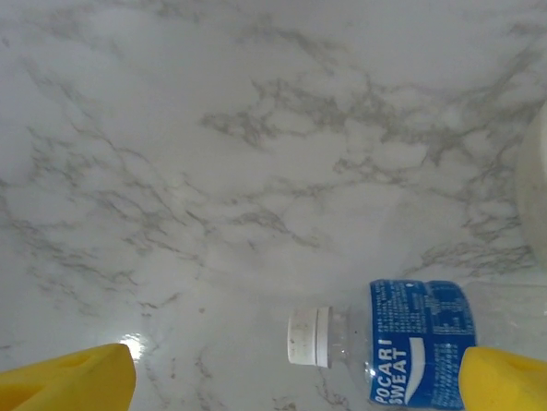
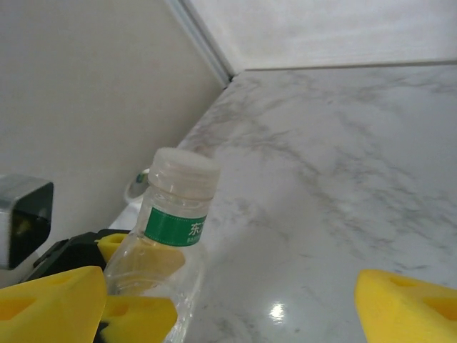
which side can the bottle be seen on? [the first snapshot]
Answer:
Right
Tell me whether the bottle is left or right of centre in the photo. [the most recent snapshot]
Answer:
Left
